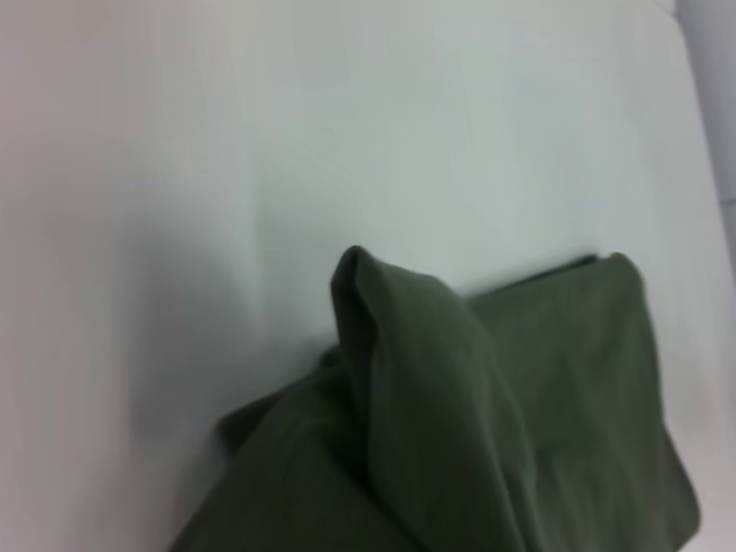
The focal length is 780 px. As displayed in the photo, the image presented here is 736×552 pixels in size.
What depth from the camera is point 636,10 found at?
2.310ft

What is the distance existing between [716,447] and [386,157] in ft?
1.504

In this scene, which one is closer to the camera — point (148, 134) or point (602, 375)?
point (148, 134)

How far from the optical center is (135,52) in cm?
25.6

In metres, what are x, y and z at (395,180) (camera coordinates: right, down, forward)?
(0.013, -0.044, 0.359)

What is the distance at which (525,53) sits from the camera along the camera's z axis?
0.498 metres

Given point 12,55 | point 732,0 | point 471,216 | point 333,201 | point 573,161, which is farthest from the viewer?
point 732,0

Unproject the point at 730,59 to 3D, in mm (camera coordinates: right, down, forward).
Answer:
(371, -222, 818)

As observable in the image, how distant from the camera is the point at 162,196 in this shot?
255 mm

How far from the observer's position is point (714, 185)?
2.673 feet

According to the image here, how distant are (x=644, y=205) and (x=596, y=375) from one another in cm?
22.3

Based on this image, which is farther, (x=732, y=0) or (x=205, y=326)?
(x=732, y=0)

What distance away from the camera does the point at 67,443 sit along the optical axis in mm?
216

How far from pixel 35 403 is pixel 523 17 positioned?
0.402 metres

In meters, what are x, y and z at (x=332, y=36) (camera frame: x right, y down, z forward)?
(-0.015, -0.104, 0.341)

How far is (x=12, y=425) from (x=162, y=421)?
0.046 metres

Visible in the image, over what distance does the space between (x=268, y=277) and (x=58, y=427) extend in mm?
95

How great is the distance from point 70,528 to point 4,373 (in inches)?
1.79

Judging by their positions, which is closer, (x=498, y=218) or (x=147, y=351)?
(x=147, y=351)

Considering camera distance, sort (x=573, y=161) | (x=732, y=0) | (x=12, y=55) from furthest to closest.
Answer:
(x=732, y=0)
(x=573, y=161)
(x=12, y=55)

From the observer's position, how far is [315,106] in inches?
12.74

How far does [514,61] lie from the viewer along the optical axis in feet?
1.588

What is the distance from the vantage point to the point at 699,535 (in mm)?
594
